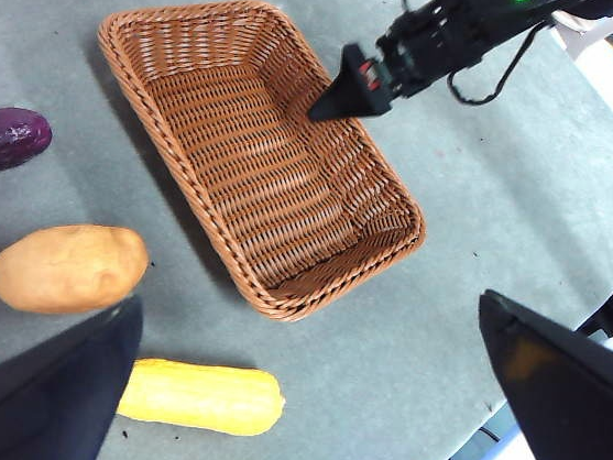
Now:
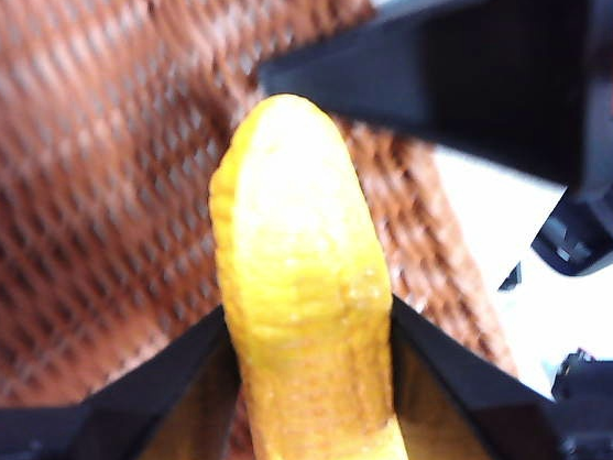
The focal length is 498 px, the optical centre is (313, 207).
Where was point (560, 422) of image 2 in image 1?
on the gripper
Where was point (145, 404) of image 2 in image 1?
on the gripper
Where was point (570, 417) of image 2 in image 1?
on the gripper
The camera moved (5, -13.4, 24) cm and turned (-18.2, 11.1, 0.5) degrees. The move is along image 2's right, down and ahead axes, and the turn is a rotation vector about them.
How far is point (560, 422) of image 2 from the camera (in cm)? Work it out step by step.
Same point in image 1: it moves with the camera, so can't triangulate
Depth: about 8.7 cm
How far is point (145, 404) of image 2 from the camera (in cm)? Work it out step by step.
Same point in image 1: it moves with the camera, so can't triangulate
Depth: about 10.9 cm
